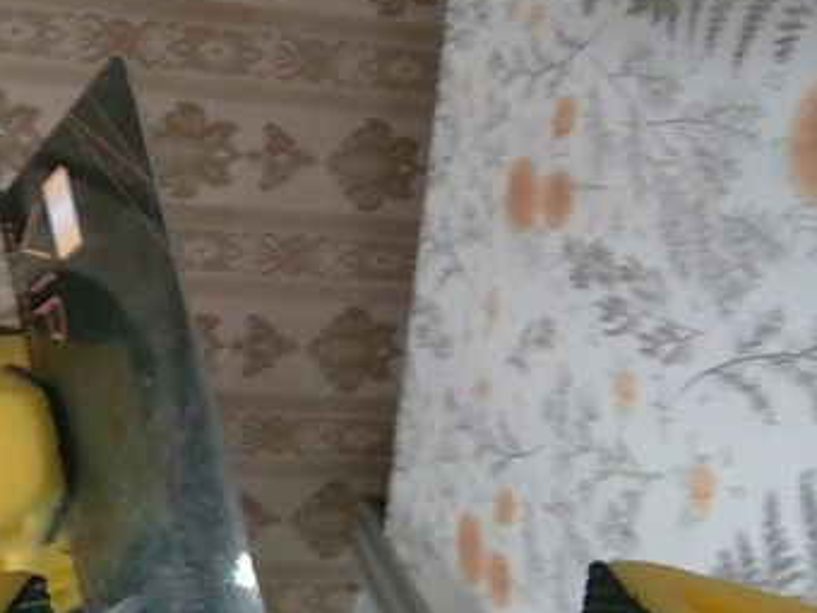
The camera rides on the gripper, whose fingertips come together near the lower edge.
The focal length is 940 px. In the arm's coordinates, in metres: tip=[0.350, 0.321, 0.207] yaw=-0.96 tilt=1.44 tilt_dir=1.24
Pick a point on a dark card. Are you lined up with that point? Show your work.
Dark card: pixel (145, 494)
Spot straight below the gripper: right of the picture
Error right in the picture: about -0.024 m
Error up in the picture: about 0.017 m
Picture right, in the arm's axes = (cos(yaw), sin(yaw)) = (cos(-0.96), sin(-0.96)) = (0.574, -0.819)
Picture up, in the arm's axes = (-sin(yaw), cos(yaw)) = (0.819, 0.574)
Move = error right * picture right + error up * picture up = -0.024 * (0.574, -0.819) + 0.017 * (0.819, 0.574) = (0.000, 0.029) m
Target = tip + move = (0.350, 0.321) + (0.000, 0.029) = (0.350, 0.350) m
Length of the move = sqrt(0.000^2 + 0.029^2) = 0.029 m
Lined up (within 0.02 m)? 0.029 >= 0.02, so no
